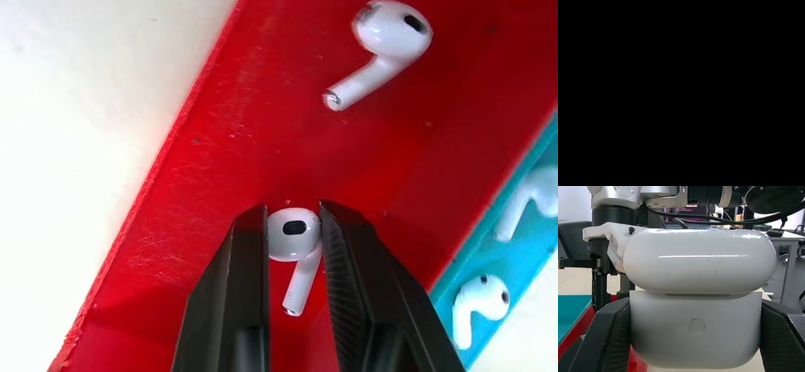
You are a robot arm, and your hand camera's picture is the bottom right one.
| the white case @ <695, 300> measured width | 0.027 m |
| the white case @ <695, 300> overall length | 0.049 m |
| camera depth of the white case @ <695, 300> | 0.084 m |
